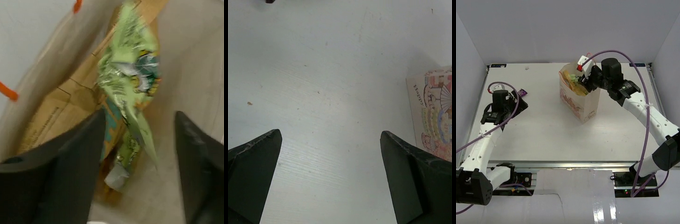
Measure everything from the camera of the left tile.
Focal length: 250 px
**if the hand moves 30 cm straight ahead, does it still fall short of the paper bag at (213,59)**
nope

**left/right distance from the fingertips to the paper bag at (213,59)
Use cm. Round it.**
right 7 cm

